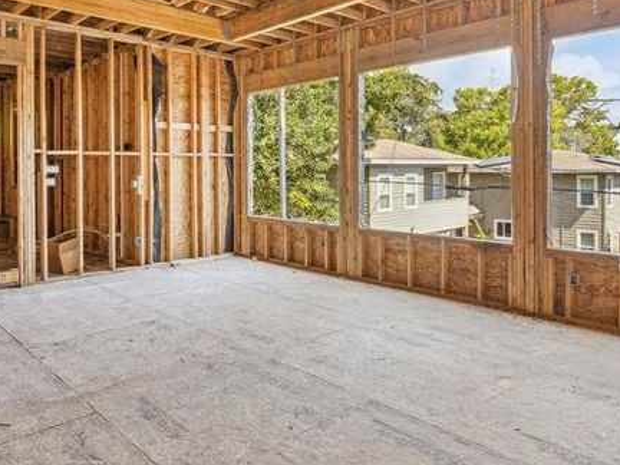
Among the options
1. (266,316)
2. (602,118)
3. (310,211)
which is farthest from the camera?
(310,211)

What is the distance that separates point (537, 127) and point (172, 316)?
14.2 ft

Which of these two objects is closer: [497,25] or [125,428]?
[125,428]

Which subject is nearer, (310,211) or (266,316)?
(266,316)

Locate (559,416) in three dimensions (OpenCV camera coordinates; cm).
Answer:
(156, 114, 341)

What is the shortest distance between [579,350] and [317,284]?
3.36 meters

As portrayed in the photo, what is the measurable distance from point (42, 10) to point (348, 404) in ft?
21.7

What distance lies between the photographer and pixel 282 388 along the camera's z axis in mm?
3763

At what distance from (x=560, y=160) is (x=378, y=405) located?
11140 mm

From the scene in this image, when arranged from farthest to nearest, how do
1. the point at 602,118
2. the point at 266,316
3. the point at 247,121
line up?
1. the point at 602,118
2. the point at 247,121
3. the point at 266,316

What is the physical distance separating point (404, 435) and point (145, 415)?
5.23 feet

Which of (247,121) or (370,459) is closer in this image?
(370,459)

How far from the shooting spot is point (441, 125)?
1768cm

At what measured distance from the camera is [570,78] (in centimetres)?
1802

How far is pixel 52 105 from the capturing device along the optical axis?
10730mm

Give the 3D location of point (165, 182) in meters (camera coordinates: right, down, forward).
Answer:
(-2.48, -0.88, 8.73)

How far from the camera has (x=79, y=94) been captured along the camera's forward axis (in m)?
7.20

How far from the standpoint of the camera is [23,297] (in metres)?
6.37

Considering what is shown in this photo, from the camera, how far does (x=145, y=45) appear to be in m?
8.06

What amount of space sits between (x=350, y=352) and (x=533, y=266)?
2404 mm

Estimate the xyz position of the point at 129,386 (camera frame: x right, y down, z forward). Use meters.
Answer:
(-1.29, 1.08, 3.75)

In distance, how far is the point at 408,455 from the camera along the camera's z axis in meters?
2.92

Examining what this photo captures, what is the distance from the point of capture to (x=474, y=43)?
5.93m
